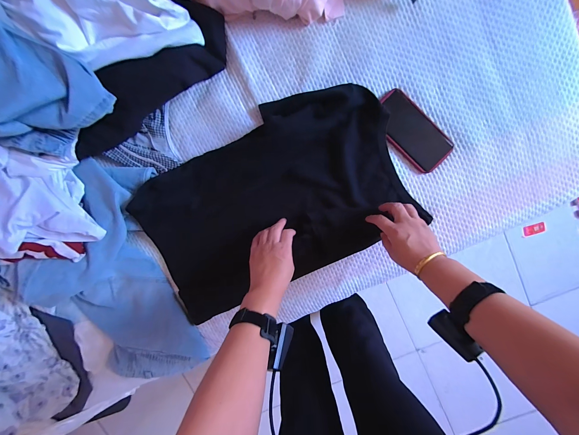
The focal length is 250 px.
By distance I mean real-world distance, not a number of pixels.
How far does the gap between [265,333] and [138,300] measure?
390 mm

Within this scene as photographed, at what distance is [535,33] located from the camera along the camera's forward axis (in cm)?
47.1

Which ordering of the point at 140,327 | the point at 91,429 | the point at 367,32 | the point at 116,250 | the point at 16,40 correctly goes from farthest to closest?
1. the point at 91,429
2. the point at 140,327
3. the point at 116,250
4. the point at 367,32
5. the point at 16,40

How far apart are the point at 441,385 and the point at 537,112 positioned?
46.25 inches

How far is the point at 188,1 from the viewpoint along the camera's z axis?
436 mm

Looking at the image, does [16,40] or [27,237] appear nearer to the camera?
[16,40]

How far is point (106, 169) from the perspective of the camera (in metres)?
0.504

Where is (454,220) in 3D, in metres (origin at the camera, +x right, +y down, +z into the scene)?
(0.349, 0.007, 0.526)

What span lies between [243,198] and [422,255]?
366 millimetres

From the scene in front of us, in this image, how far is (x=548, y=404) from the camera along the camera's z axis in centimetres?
24.4

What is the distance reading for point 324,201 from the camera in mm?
513

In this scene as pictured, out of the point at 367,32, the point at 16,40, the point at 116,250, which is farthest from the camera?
the point at 116,250

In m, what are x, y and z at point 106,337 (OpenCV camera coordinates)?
(-0.447, 0.293, 0.607)

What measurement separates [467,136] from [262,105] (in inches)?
16.19

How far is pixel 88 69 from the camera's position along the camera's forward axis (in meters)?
0.399

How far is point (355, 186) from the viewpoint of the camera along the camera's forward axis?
506 millimetres

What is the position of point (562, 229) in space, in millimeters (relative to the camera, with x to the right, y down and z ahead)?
(1142, 51, 1037)

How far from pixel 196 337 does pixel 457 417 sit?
1.291 metres

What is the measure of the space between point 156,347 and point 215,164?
46.0cm

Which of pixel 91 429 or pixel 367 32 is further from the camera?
pixel 91 429

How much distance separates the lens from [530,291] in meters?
1.073

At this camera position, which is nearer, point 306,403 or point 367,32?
point 367,32

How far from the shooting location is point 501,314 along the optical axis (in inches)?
11.36
